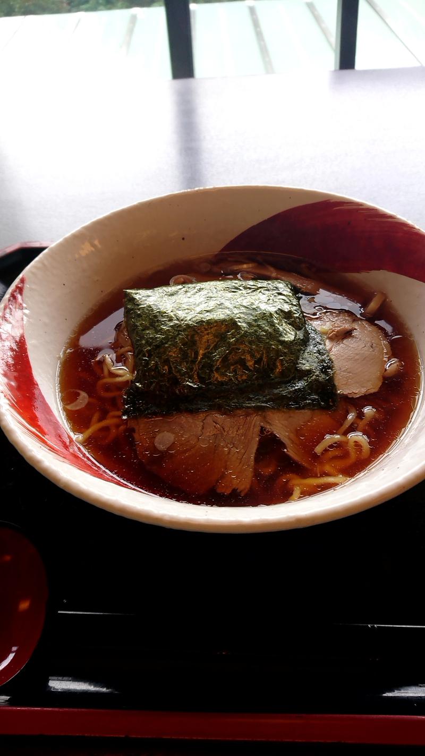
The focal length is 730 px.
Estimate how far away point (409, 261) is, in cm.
35.9
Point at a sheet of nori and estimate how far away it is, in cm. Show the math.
Location: (224, 350)
Edge pixels: (132, 342), (329, 357)
Size in pixels = sqrt((329 - 132)**2 + (357 - 342)**2) = 198 px
True size ~ 9.2 cm
Distance = focal length * true size / size in pixels = 730 * 9.2 / 198 = 33.9 cm
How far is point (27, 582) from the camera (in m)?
0.290
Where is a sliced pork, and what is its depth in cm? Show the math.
Location: (354, 350)
Edge pixels: (333, 310), (373, 391)
Size in pixels = sqrt((373 - 333)**2 + (391 - 310)**2) = 90 px
True size ~ 4.5 cm
Distance = focal length * true size / size in pixels = 730 * 4.5 / 90 = 36.5 cm
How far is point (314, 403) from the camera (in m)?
0.340
